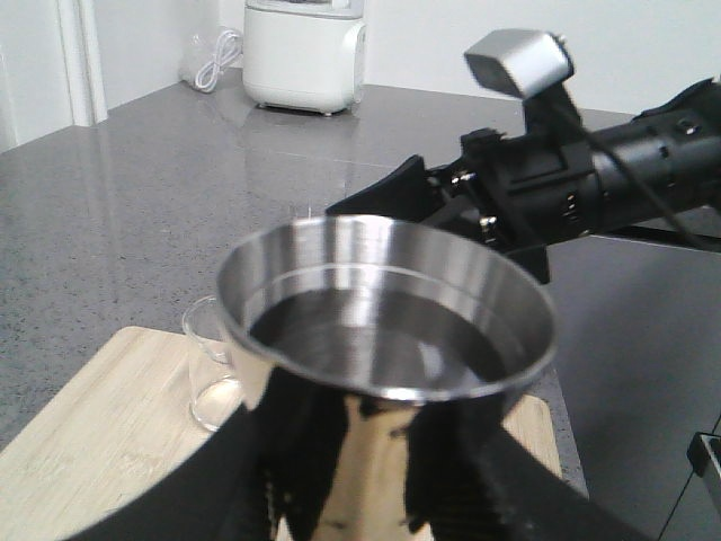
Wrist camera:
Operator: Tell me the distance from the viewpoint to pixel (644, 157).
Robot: 0.290 meters
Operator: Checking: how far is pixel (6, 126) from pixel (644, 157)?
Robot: 0.718 meters
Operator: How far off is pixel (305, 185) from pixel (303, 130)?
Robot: 0.246 meters
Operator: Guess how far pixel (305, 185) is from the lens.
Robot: 0.686 meters
